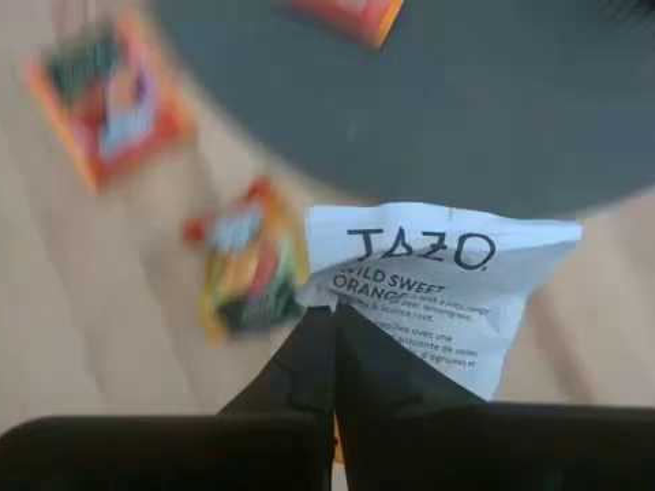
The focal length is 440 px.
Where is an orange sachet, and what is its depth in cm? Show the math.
Location: (244, 274)
Opposite edges: (237, 202), (263, 330)
Apparent span = √((263 − 237)² + (330 − 202)²) = 131 px
Real span ≈ 6.5 cm
Distance = focal length × real span / apparent span = 440 × 6.5 / 131 = 21.8 cm
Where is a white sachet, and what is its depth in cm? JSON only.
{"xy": [435, 278], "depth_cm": 10.0}
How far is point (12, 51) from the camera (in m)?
0.237
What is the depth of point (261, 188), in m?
0.224
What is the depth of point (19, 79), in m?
0.236
